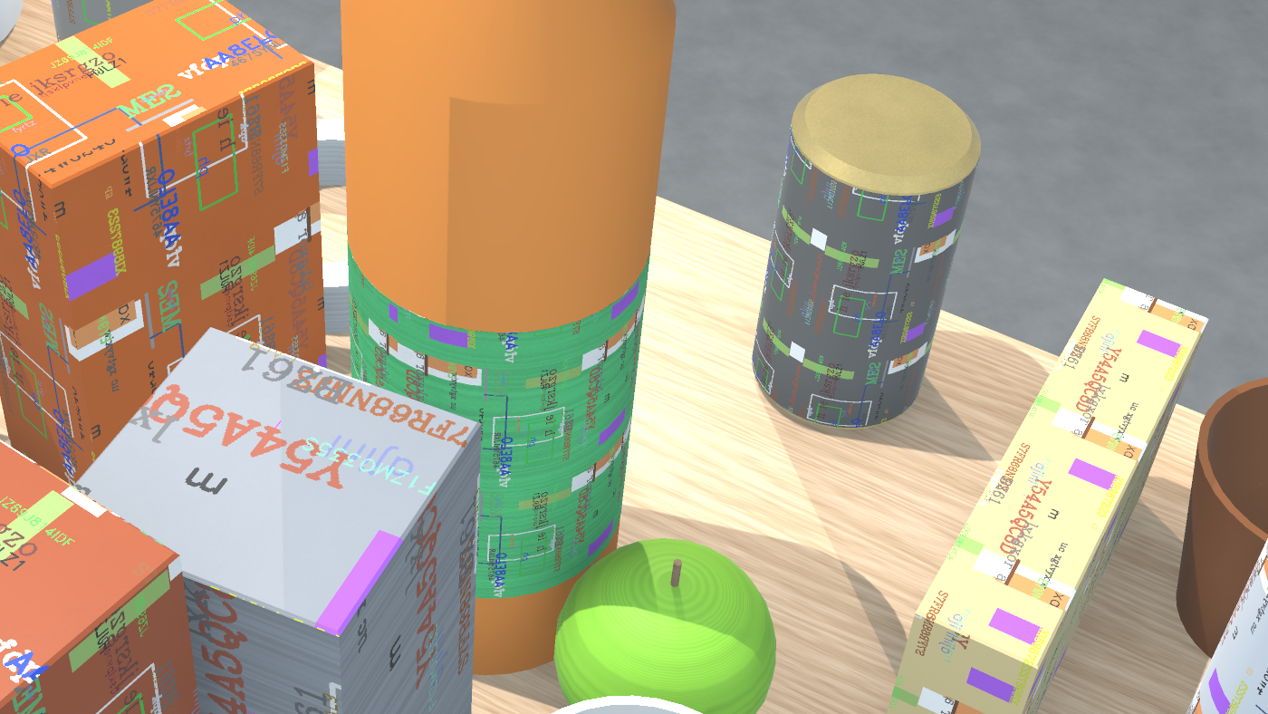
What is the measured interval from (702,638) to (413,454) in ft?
0.560

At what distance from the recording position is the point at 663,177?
216.6 centimetres

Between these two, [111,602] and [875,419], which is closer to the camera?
[111,602]

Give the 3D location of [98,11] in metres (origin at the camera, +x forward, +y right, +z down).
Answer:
(0.737, -0.203, -0.131)

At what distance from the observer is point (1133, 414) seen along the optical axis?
24.44 inches

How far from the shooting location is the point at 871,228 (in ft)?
2.171

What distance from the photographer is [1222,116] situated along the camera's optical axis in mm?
2335

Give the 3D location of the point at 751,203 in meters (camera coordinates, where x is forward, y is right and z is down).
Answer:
(2.145, 0.129, -0.169)

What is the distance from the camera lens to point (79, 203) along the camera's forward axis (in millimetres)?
569

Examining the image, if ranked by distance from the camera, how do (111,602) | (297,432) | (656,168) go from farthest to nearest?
(656,168)
(297,432)
(111,602)

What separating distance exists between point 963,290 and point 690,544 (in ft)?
4.923

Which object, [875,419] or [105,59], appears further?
[875,419]

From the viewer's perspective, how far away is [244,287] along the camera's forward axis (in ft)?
2.118

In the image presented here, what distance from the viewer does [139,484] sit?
0.427m

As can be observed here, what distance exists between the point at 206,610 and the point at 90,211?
19.9 centimetres

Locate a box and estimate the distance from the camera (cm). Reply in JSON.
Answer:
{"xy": [149, 216], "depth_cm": 59.4}

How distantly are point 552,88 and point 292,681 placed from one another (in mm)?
158

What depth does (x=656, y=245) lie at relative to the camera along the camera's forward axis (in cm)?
80.3
